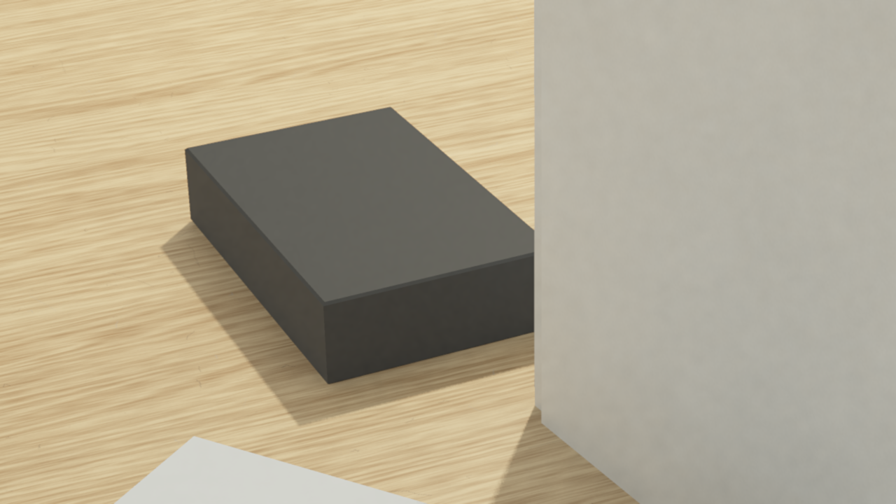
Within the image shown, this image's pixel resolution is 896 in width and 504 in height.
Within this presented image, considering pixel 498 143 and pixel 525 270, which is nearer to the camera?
pixel 525 270

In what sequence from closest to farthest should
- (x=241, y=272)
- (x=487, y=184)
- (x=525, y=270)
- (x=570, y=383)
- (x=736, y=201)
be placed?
(x=736, y=201)
(x=570, y=383)
(x=525, y=270)
(x=241, y=272)
(x=487, y=184)

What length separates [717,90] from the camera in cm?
45.8

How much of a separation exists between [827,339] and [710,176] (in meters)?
0.05

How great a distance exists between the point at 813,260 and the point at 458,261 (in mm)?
174

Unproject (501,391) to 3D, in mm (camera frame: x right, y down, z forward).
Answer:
(15, 40, 586)

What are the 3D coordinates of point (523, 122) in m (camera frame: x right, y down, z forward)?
(0.028, -0.048, 0.756)

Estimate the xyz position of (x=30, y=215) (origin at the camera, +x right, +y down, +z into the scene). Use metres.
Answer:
(-0.141, -0.012, 0.694)

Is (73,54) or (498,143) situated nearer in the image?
(498,143)

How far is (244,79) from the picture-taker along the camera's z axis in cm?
79.9

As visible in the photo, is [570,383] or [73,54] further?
[73,54]

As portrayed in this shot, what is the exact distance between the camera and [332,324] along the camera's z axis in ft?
1.91

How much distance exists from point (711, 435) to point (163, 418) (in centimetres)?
16.5

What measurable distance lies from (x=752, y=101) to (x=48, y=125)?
1.251 feet

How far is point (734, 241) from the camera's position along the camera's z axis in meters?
0.47

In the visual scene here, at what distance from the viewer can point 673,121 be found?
0.48 meters

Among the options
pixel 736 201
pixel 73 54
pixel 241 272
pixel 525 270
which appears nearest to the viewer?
pixel 736 201

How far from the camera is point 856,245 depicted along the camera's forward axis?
0.43 m

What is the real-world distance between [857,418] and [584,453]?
0.402ft

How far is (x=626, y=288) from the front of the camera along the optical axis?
0.51 meters

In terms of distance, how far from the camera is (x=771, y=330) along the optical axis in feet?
1.52

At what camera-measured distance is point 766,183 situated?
0.45 m

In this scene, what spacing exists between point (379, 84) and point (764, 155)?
35.8 centimetres
